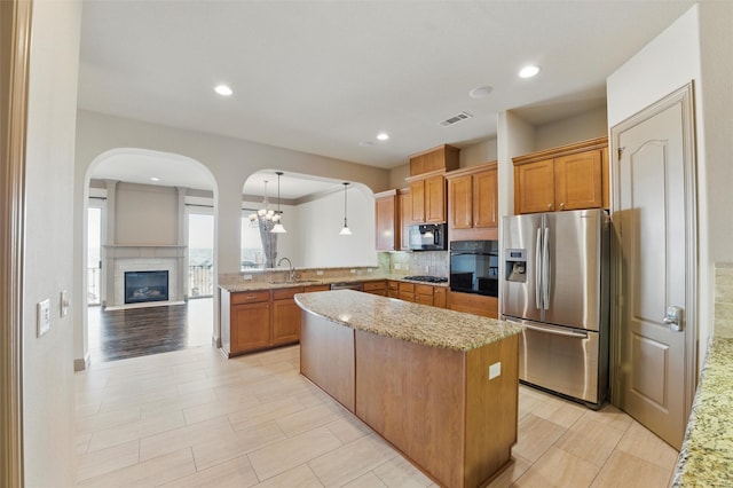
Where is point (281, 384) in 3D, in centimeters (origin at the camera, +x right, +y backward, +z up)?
(-89, -318, -146)

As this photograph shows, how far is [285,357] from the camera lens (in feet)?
13.0

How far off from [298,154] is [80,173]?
275 centimetres

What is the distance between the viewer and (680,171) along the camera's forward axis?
2.14m

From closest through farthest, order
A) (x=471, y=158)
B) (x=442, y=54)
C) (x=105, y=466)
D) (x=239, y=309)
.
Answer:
(x=105, y=466) → (x=442, y=54) → (x=239, y=309) → (x=471, y=158)

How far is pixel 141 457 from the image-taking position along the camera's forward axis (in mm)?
2076

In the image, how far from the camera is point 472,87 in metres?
3.06

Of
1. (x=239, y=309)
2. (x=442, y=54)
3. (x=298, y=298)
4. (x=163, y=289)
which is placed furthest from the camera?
(x=163, y=289)

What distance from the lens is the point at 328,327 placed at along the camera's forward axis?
2.86m

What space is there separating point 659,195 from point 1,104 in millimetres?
3578

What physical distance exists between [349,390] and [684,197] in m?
2.84

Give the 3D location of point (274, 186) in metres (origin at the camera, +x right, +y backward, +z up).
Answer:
(-2.48, -8.22, 1.56)

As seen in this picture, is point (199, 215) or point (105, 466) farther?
point (199, 215)

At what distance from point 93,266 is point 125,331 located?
11.9ft

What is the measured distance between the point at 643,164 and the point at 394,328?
2432 mm

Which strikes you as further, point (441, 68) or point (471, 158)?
point (471, 158)

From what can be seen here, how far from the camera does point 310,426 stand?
8.00 feet

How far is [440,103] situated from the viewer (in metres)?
3.40

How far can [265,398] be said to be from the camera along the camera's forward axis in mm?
2896

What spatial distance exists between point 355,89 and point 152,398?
3586 millimetres

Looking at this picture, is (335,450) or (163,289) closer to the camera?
(335,450)

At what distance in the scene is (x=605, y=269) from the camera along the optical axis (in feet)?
8.97

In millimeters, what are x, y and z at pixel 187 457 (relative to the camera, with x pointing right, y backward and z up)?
(-1220, -2080, -1454)
